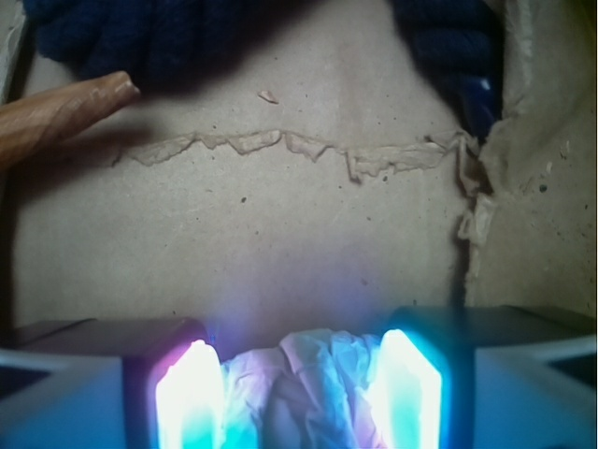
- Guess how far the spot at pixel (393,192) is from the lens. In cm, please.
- 7 centimetres
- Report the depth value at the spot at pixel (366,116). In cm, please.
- 7 centimetres
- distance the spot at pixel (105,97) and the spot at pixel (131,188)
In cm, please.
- 2 centimetres
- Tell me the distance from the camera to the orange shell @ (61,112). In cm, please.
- 5 centimetres
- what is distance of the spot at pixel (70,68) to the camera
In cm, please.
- 6 centimetres
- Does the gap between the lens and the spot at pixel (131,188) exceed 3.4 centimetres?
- yes
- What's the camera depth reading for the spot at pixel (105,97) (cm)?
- 5 centimetres
